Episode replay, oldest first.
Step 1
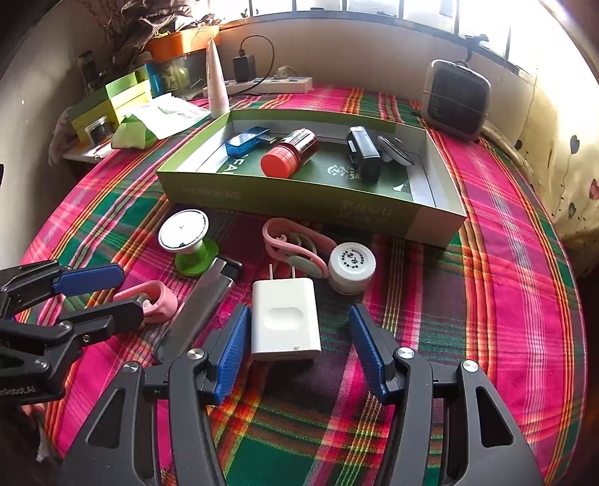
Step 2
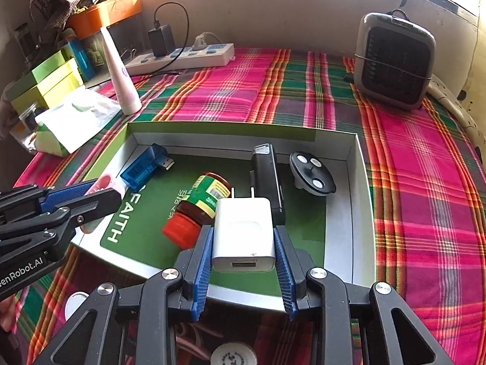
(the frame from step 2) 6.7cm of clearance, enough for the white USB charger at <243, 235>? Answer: Yes
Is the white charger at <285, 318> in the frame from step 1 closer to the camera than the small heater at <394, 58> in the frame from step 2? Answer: Yes
